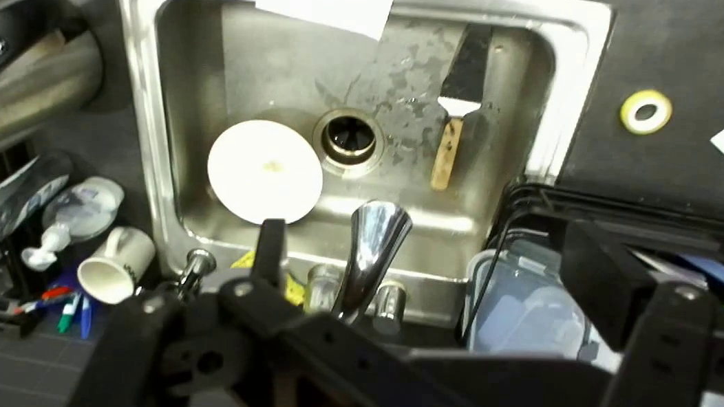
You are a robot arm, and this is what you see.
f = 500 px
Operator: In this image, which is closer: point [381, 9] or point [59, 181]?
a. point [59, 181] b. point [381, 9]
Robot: b
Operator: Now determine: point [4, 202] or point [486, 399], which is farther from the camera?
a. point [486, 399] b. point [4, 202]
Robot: b
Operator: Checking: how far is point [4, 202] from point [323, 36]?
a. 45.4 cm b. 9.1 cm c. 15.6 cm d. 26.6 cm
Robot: a
